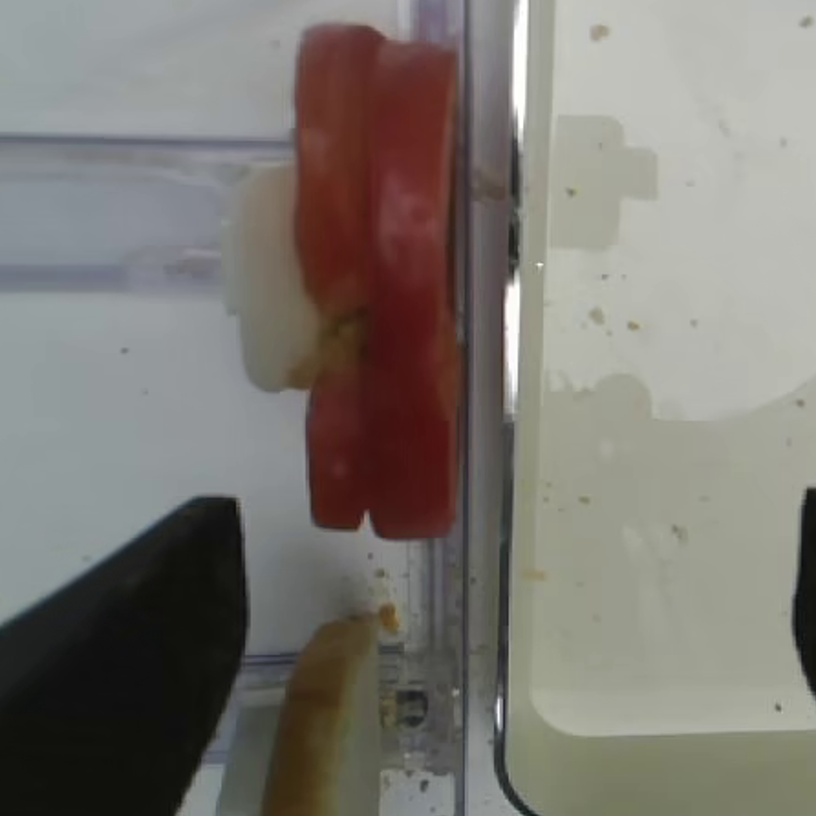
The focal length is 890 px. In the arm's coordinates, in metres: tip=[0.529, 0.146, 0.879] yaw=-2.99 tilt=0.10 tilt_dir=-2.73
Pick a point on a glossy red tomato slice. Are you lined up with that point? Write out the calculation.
Glossy red tomato slice: at (337, 465)
Where the gripper would land: (477, 328)
Gap right in the image ≈ -0.028 m
Gap up in the image ≈ -0.006 m
Image right, in the arm's axes = (cos(yaw), sin(yaw)) = (cos(-2.99), sin(-2.99)) = (-0.989, -0.151)
Image up, in the arm's axes = (-sin(yaw), cos(yaw)) = (0.151, -0.989)
Move = gap right × image right + gap up × image up = -0.028 × (-0.989, -0.151) + (-0.006) × (0.151, -0.989) = (0.027, 0.010) m
Goal = tip + move = (0.529, 0.146) + (0.027, 0.010) = (0.556, 0.156) m
Length of the move = √(0.027² + 0.010²) = 0.029 m
Lined up (within 0.02 m)? 0.029 ≥ 0.02, so no
